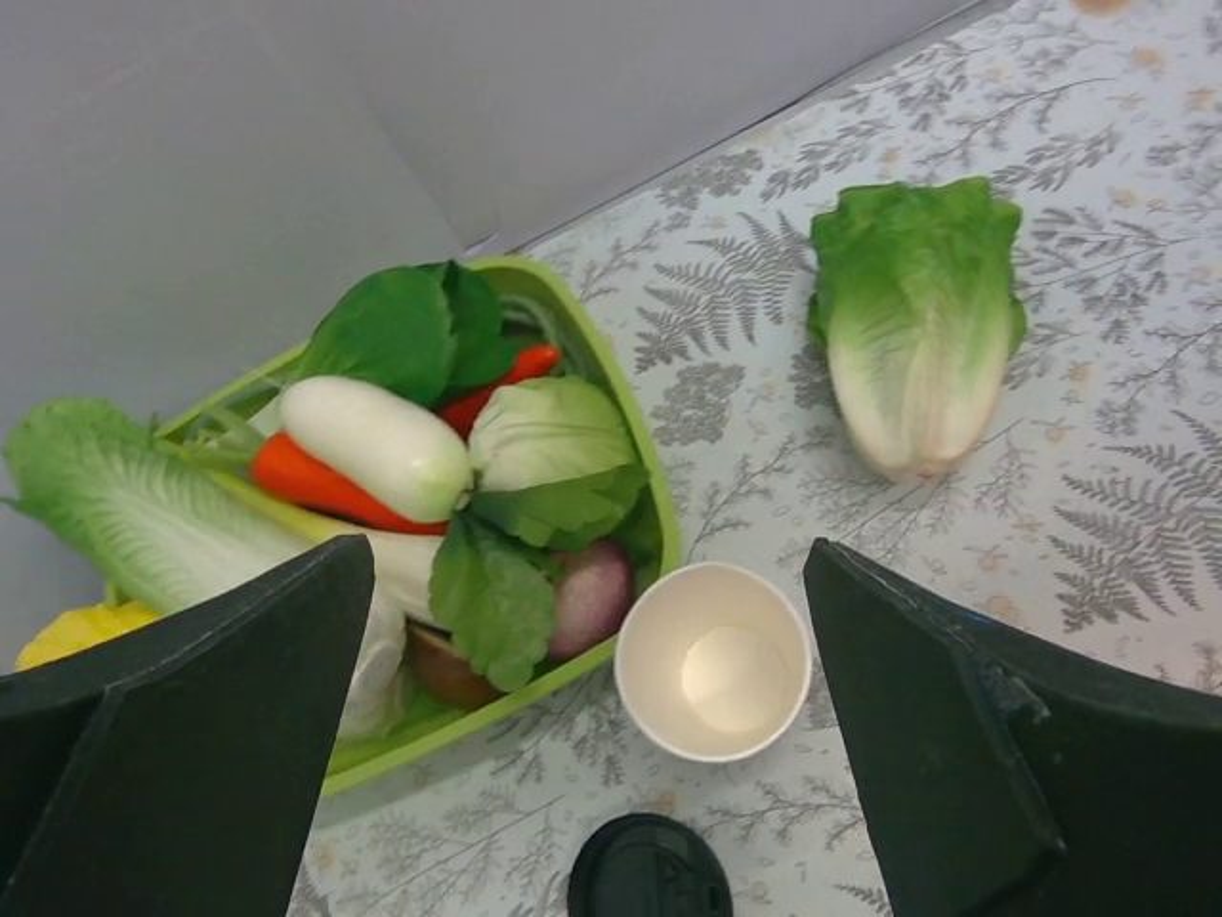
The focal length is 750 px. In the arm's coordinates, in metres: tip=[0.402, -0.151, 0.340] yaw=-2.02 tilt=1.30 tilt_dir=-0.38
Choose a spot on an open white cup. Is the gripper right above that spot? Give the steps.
Open white cup: at (713, 660)
Going straight down, the gripper lands at: (725, 710)
Offset right in the picture: about -0.001 m
Offset up in the picture: about 0.021 m
Picture right, in the arm's axes = (cos(yaw), sin(yaw)) = (cos(-2.02), sin(-2.02)) = (-0.434, -0.901)
Picture up, in the arm's axes = (-sin(yaw), cos(yaw)) = (0.901, -0.434)
Move = offset right * picture right + offset up * picture up = -0.001 * (-0.434, -0.901) + 0.021 * (0.901, -0.434) = (0.019, -0.008) m
Goal = tip + move = (0.402, -0.151) + (0.019, -0.008) = (0.421, -0.159) m
Distance to move = sqrt(0.019^2 + (-0.008)^2) = 0.021 m
Lined up (within 0.02 m)? 0.021 >= 0.02, so no
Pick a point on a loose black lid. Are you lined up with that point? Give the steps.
Loose black lid: at (650, 874)
Going straight down, the gripper lands at: (725, 710)
Offset right in the picture: about -0.045 m
Offset up in the picture: about -0.086 m
Picture right, in the arm's axes = (cos(yaw), sin(yaw)) = (cos(-2.02), sin(-2.02)) = (-0.434, -0.901)
Picture up, in the arm's axes = (-sin(yaw), cos(yaw)) = (0.901, -0.434)
Move = offset right * picture right + offset up * picture up = -0.045 * (-0.434, -0.901) + (-0.086) * (0.901, -0.434) = (-0.058, 0.078) m
Goal = tip + move = (0.402, -0.151) + (-0.058, 0.078) = (0.344, -0.073) m
Distance to move = sqrt((-0.058)^2 + 0.078^2) = 0.097 m
Lined up (within 0.02 m)? 0.097 >= 0.02, so no
